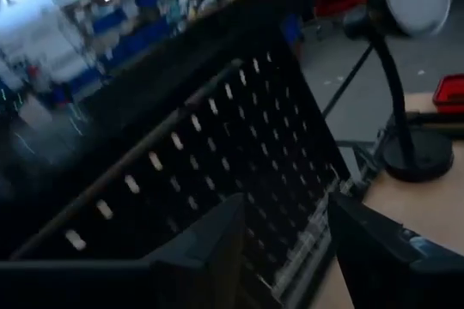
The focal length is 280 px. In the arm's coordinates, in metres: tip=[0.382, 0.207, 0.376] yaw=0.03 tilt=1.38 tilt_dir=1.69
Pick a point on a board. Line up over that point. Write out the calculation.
Board: pixel (234, 146)
Spot straight below the gripper: below the image
Gap right in the image ≈ -0.079 m
Gap up in the image ≈ 0.214 m
Image right, in the arm's axes = (cos(yaw), sin(yaw)) = (cos(0.03), sin(0.03)) = (1.000, 0.030)
Image up, in the arm's axes = (-sin(yaw), cos(yaw)) = (-0.030, 1.000)
Move = gap right × image right + gap up × image up = -0.079 × (1.000, 0.030) + 0.214 × (-0.030, 1.000) = (-0.085, 0.212) m
New position = tip + move = (0.382, 0.207) + (-0.085, 0.212) = (0.297, 0.419) m
Length of the move = √((-0.085)² + 0.212²) = 0.228 m
Already lined up (within 0.02 m)? 0.228 ≥ 0.02, so no
